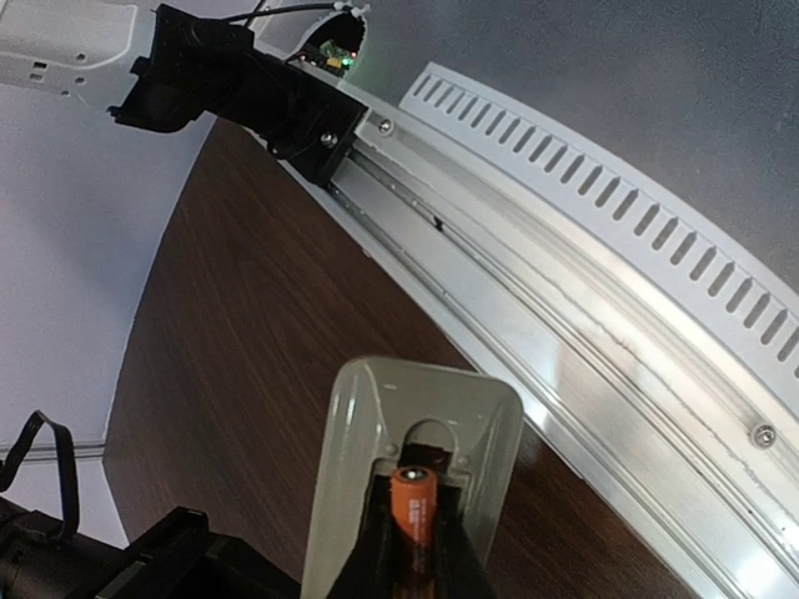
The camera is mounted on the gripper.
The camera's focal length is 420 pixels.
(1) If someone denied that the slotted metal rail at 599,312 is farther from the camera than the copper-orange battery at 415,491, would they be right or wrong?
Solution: wrong
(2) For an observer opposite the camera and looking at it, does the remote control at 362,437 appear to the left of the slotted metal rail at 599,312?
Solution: no
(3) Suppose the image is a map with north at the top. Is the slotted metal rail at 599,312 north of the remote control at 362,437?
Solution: yes
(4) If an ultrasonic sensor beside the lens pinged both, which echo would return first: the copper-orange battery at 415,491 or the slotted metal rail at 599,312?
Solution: the copper-orange battery
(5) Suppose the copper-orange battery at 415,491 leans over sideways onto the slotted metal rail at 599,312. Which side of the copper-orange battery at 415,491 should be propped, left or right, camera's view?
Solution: right
